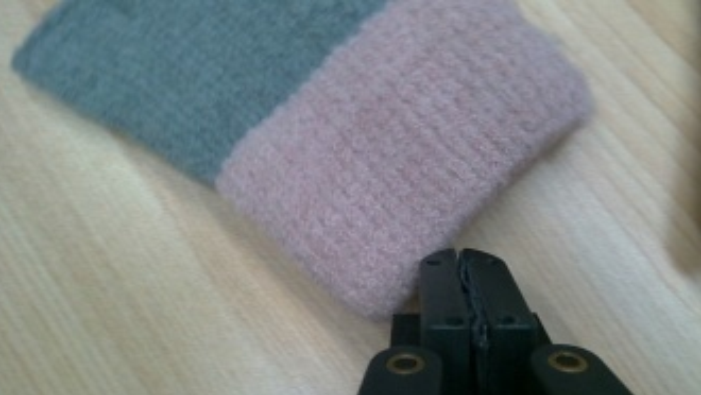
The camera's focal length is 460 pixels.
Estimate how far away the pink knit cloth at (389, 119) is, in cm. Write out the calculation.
Real size ~ 5.3 cm
Endpoints: (328, 59), (479, 208)
Size in the image = sqrt((479 - 328)**2 + (208 - 59)**2) = 212 px
Depth = focal length * real size / size in the image = 460 * 5.3 / 212 = 11.5 cm
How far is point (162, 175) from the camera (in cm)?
11.8
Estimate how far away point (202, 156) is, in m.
0.113
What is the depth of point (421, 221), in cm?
10.6
